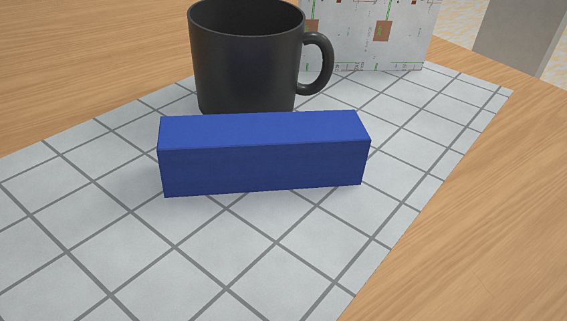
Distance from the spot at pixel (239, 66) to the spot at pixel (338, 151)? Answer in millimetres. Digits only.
99
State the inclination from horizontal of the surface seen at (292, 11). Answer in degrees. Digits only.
88
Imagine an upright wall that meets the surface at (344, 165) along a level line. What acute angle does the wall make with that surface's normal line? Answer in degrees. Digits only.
90
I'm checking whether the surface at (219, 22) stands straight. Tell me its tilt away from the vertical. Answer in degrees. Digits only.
2
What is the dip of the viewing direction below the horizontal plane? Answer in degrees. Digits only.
39
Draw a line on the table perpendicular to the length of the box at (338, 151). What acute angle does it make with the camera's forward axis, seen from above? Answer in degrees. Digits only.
9
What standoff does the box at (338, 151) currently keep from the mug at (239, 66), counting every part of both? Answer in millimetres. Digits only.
37
